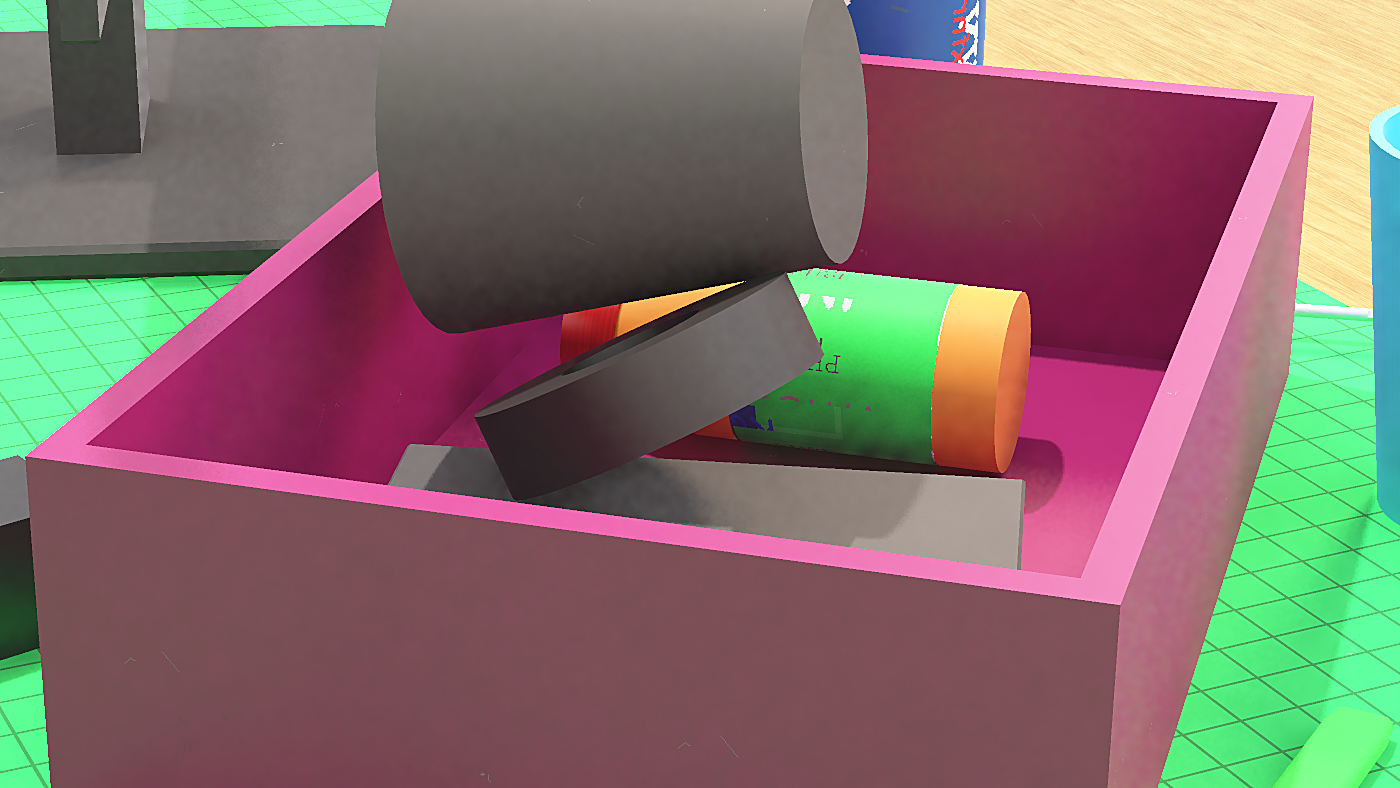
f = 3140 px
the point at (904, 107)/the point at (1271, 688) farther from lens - The point at (904, 107).
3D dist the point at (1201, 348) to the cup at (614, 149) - 127 mm.
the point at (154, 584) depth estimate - 572 mm.
